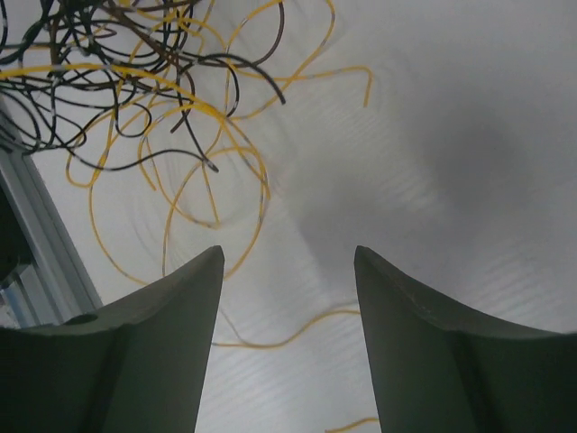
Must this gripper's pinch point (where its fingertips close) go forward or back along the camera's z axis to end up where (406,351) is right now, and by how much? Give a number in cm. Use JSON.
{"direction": "back", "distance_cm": 6.4}

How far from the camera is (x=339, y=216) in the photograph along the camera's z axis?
186 millimetres

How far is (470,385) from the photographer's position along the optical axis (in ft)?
0.18

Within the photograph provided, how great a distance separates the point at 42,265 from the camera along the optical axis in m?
0.28

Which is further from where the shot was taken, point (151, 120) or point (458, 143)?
point (151, 120)

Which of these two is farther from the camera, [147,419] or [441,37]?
[441,37]

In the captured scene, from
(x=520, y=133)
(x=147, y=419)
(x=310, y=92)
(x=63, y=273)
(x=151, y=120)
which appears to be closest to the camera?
(x=147, y=419)

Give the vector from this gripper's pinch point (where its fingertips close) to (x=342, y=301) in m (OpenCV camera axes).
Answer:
(0.030, 0.027, 0.040)

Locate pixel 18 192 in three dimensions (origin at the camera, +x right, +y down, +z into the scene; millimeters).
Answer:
(-226, -21, 291)

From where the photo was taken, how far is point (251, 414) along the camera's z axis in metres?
0.22

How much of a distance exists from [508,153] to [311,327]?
0.428 ft

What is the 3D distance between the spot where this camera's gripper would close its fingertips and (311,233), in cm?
4.6

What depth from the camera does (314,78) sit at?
18.5 centimetres

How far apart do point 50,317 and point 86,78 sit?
19.4 cm

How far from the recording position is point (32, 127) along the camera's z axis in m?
0.28

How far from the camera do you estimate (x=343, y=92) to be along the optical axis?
7.07 inches

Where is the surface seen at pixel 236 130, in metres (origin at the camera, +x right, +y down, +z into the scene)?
(-0.031, -0.051, 0.205)

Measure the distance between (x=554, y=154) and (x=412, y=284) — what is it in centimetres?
10.0

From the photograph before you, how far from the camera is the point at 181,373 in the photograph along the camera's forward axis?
0.311 ft

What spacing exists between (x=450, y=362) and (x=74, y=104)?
0.951ft

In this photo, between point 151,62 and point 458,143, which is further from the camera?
point 151,62

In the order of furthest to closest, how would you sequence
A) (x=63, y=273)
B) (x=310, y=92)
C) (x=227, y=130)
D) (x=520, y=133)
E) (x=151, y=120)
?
1. (x=63, y=273)
2. (x=151, y=120)
3. (x=227, y=130)
4. (x=310, y=92)
5. (x=520, y=133)

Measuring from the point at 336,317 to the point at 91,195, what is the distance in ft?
0.64

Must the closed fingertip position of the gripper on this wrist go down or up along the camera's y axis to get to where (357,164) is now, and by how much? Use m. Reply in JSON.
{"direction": "up", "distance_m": 0.045}

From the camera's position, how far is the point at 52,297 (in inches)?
11.26

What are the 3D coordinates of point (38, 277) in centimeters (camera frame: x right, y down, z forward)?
(-20.9, 4.9, 29.0)

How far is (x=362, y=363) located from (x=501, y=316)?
72 millimetres
